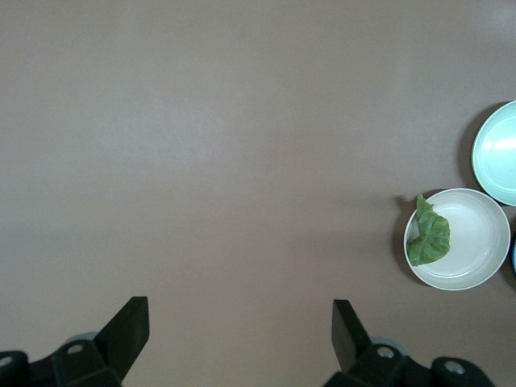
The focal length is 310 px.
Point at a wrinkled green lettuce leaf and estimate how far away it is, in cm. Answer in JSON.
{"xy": [429, 247], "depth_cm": 60.2}
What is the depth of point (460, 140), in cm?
59.1
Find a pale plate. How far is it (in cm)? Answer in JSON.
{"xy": [479, 223], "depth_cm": 60.2}
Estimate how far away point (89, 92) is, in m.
0.60
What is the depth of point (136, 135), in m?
0.61
